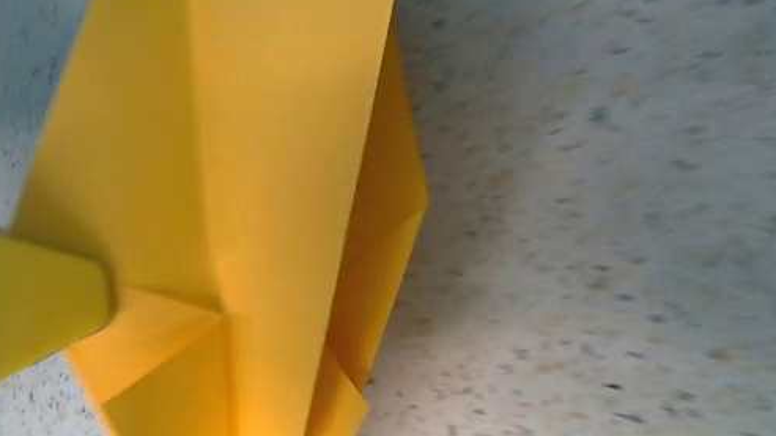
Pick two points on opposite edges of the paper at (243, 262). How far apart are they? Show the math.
True size ≈ 8.8 cm
Endpoints: (22, 200), (390, 304)
Size in the image = √((390 − 22)² + (304 − 200)²) = 382 px
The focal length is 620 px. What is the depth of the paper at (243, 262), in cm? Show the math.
Distance from the camera = focal length × true size ÷ size in the image = 620 × 8.8 ÷ 382 = 14.3 cm
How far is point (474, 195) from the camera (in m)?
0.15
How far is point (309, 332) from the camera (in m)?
0.13
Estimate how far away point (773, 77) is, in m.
0.12
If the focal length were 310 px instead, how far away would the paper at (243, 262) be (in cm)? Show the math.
Distance from the camera = focal length × true size ÷ size in the image = 310 × 8.8 ÷ 382 = 7.1 cm
